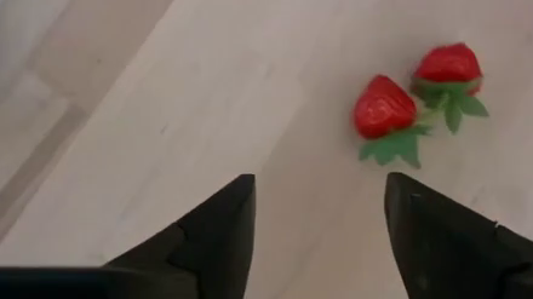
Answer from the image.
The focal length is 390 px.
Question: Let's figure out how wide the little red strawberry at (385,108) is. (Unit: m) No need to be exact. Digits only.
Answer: 0.03

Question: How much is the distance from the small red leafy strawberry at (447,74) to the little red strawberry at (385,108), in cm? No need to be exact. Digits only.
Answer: 3

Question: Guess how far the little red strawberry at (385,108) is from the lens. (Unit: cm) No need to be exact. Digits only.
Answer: 19

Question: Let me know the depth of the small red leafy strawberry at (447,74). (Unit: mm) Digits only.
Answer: 190

